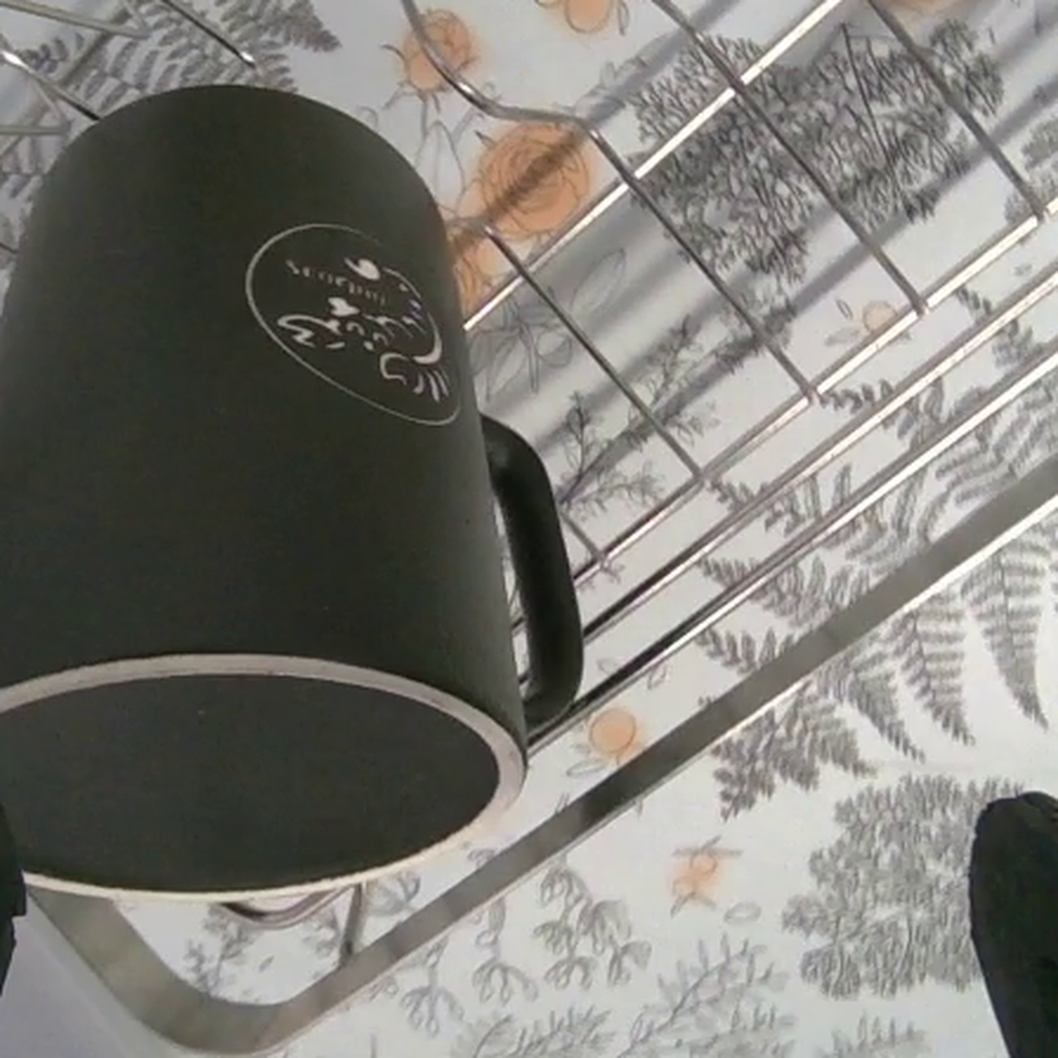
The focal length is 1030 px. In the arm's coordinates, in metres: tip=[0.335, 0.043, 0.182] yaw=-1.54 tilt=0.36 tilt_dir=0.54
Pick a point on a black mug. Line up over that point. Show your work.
Black mug: pixel (220, 468)
Where the gripper would land: (539, 717)
Error right in the image ≈ -0.036 m
Error up in the image ≈ 0.033 m
Image right, in the arm's axes = (cos(yaw), sin(yaw)) = (cos(-1.54), sin(-1.54)) = (0.031, -1.000)
Image up, in the arm's axes = (-sin(yaw), cos(yaw)) = (1.000, 0.031)
Move = error right * image right + error up * image up = -0.036 * (0.031, -1.000) + 0.033 * (1.000, 0.031) = (0.032, 0.037) m
Goal = tip + move = (0.335, 0.043) + (0.032, 0.037) = (0.367, 0.080) m
Distance to move = sqrt(0.032^2 + 0.037^2) = 0.049 m
Already lined up (within 0.02 m)? 0.049 >= 0.02, so no
